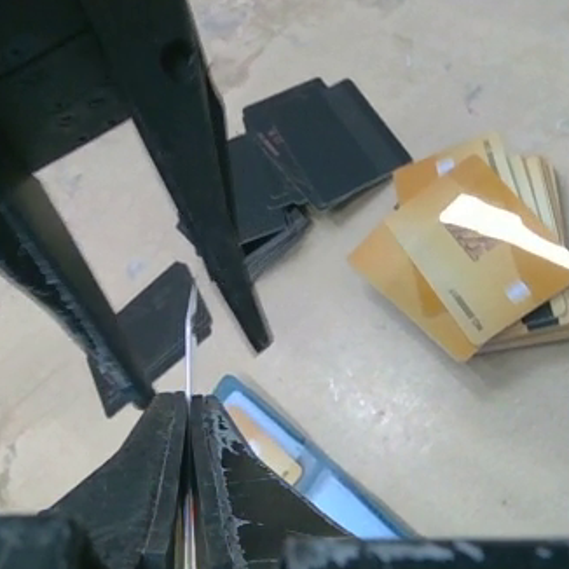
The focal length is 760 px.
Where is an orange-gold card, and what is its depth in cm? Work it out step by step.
Position in the image: (482, 248)
Edge pixels: (430, 285), (531, 211)
Span in pixels = √((531 - 430)² + (285 - 211)²) = 125 px
Actual span ≈ 5.4 cm
Depth = focal length · actual span / span in pixels = 760 · 5.4 / 125 = 32.8 cm
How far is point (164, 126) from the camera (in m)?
0.169
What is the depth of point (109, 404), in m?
0.463
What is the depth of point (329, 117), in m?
0.449
